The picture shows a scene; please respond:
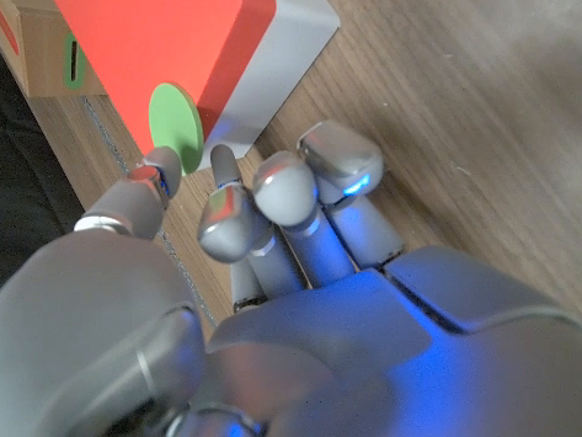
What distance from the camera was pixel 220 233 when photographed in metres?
0.08

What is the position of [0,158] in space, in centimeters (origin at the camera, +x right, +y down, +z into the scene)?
(-61.9, -11.9, 50.5)

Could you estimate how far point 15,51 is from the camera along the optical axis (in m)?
0.24

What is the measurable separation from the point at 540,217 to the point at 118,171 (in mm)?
446

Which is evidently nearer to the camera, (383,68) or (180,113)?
(180,113)

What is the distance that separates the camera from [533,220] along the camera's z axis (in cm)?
14.4

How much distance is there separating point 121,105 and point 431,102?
0.19 meters

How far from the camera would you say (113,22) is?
15.3 centimetres

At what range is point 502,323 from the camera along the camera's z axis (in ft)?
0.20

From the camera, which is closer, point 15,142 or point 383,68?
point 383,68

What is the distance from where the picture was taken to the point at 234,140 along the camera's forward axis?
0.621 feet

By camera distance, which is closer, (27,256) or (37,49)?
(37,49)

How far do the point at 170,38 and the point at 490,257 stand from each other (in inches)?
7.60

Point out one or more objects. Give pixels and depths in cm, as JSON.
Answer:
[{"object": "coin", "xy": [175, 126], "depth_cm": 14.1}]

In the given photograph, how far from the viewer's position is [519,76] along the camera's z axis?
0.431ft

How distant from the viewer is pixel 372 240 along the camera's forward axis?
0.10 m

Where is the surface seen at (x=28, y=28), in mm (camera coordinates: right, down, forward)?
(-241, -161, 224)

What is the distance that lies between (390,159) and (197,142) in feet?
0.36
